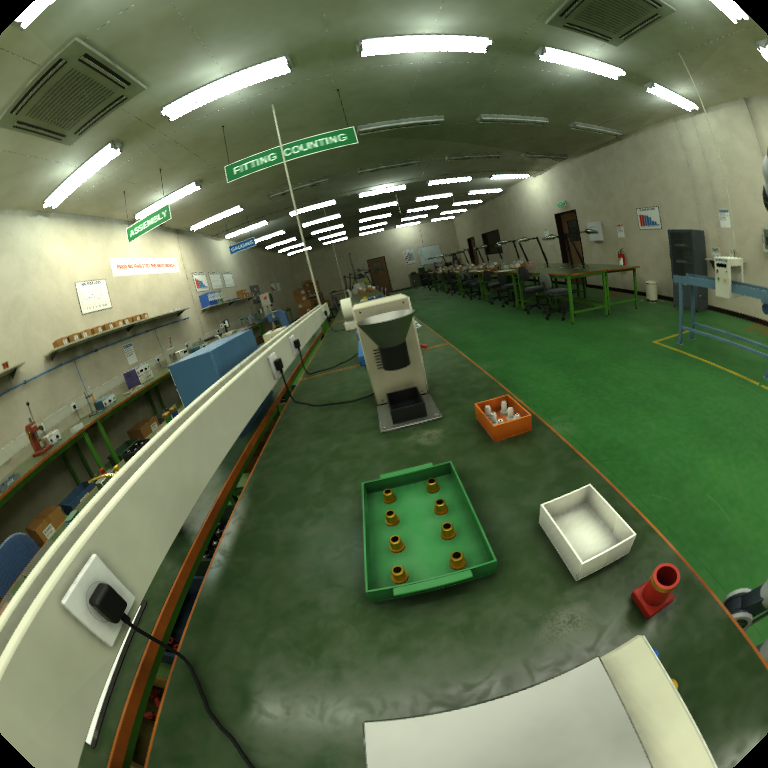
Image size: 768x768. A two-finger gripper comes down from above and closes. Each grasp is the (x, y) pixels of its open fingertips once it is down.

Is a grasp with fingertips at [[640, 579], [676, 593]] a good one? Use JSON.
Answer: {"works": true}

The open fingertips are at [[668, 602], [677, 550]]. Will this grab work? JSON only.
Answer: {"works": false, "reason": "finger_hits_object"}

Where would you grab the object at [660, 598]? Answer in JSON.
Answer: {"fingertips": [[640, 568], [673, 614]]}

